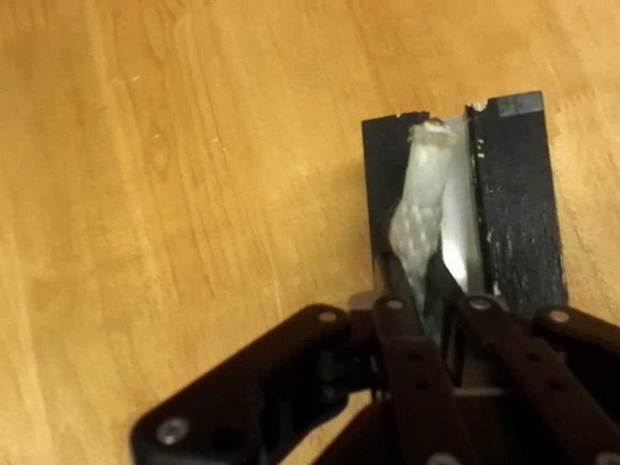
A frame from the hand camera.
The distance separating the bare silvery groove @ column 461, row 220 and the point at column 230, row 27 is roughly 19 centimeters.
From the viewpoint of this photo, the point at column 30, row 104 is 31 centimeters away.
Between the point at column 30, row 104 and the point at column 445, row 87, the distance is 26 centimeters.
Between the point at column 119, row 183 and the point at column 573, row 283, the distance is 25 centimeters.
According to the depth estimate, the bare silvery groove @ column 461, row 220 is 18 centimeters from the camera.
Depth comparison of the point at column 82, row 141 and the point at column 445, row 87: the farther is the point at column 82, row 141.
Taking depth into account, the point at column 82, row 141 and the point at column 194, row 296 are 12 centimeters apart.
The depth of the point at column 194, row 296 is 27 centimeters.
